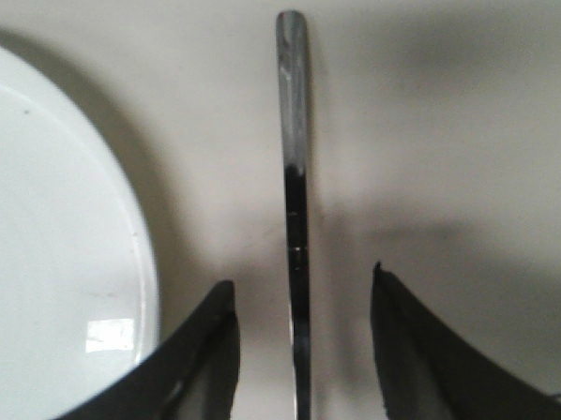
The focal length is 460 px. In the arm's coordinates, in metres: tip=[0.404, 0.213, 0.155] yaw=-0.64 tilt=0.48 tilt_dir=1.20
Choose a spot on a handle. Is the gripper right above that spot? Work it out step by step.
Handle: at (295, 186)
Spot straight below the gripper: (321, 294)
Gap right in the image ≈ -0.007 m
Gap up in the image ≈ 0.035 m
Image right, in the arm's axes = (cos(yaw), sin(yaw)) = (cos(-0.64), sin(-0.64)) = (0.802, -0.597)
Image up, in the arm's axes = (-sin(yaw), cos(yaw)) = (0.597, 0.802)
Move = gap right · image right + gap up · image up = -0.007 · (0.802, -0.597) + 0.035 · (0.597, 0.802) = (0.015, 0.032) m
New position = tip + move = (0.404, 0.213) + (0.015, 0.032) = (0.419, 0.245) m
Distance to move = √(0.015² + 0.032²) = 0.035 m
Lined up (within 0.02 m)? 0.035 ≥ 0.02, so no
